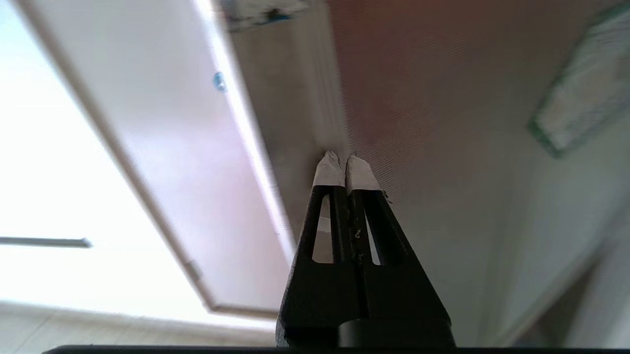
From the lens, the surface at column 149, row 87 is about 867 millimetres away.
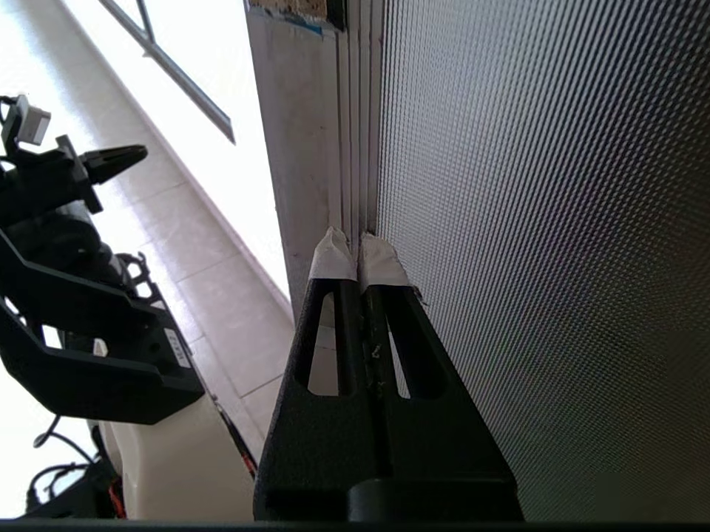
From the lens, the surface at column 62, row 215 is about 572 millimetres away.
